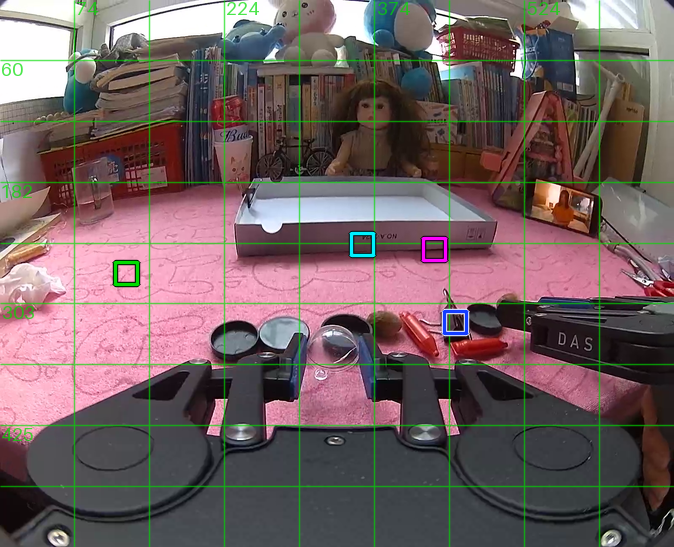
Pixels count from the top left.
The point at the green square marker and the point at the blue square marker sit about 31.4 cm from each other.
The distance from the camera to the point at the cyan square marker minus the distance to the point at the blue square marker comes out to 12.2 cm.
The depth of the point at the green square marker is 27.8 cm.
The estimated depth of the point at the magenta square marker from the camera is 35.2 cm.
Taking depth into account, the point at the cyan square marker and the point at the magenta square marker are 9.0 cm apart.
